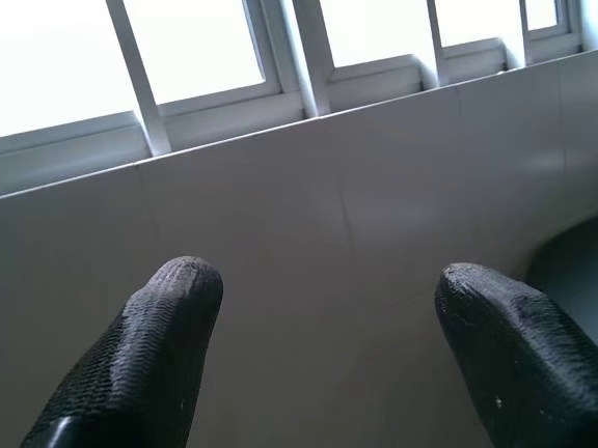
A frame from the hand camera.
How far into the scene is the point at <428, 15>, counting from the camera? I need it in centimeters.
54.5
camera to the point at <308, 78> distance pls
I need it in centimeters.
48.5
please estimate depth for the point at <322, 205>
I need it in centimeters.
44.8
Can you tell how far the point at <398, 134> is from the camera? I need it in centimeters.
48.0
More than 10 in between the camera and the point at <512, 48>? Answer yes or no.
Yes
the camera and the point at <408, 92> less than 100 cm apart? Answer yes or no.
Yes
